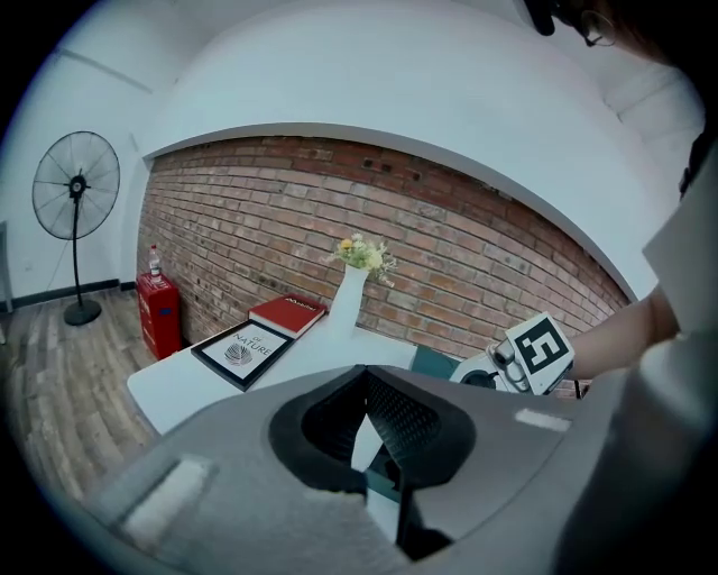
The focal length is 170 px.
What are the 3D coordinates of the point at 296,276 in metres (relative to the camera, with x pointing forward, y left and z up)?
(0.684, 0.267, 0.030)

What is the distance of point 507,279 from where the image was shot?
555mm

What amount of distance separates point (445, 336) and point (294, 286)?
658 mm

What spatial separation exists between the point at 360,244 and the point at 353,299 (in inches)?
6.77

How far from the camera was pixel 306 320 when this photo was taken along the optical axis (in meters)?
0.519

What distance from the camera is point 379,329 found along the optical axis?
65.9cm

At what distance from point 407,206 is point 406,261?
206 millimetres

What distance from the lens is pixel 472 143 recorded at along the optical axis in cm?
38.5

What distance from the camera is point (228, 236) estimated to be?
71.7cm

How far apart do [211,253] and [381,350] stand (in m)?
0.999

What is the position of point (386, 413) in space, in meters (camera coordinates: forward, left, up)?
(0.076, -0.014, -0.069)

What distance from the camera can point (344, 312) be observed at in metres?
0.532

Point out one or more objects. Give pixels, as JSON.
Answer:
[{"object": "fan", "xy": [75, 185]}, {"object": "red extinguisher", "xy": [157, 312]}]

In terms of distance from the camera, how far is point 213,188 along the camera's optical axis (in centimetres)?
69.9

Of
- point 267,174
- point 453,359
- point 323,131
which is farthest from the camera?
point 267,174

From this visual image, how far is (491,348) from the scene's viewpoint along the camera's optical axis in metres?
0.198

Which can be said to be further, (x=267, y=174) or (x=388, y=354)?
(x=267, y=174)

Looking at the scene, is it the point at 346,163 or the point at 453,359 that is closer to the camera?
the point at 453,359
